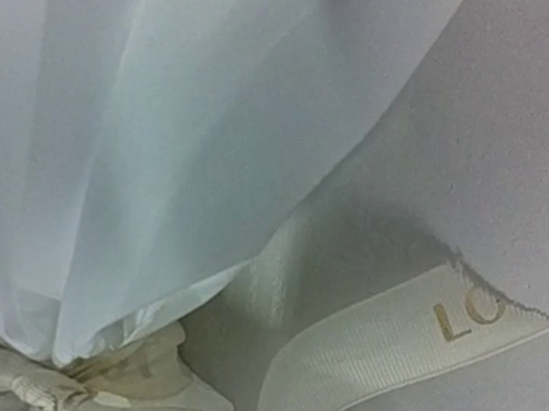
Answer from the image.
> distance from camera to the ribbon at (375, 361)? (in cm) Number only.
12.2
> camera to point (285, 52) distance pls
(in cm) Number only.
12.1
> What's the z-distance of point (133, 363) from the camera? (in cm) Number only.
10.9
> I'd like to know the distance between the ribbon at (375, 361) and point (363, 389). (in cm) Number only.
0.8
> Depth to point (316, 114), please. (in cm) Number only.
12.3
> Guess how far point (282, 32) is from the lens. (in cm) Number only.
12.1
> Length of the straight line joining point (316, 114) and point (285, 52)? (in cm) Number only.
1.7
